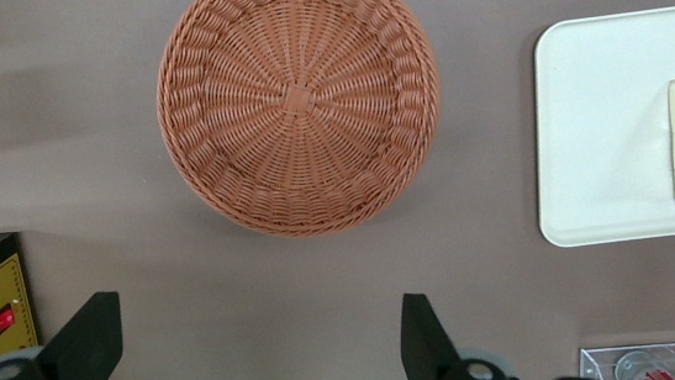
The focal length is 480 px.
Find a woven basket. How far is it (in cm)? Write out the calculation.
Pixel: (299, 85)
Edges: (158, 95), (438, 95)
Span in pixels = 438 − 158 = 280 px
Actual span ≈ 28.9 cm
Depth = focal length × actual span ÷ span in pixels = 480 × 28.9 ÷ 280 = 49.5 cm
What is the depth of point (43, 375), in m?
0.107
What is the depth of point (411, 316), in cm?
13.3
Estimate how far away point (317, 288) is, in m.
0.600
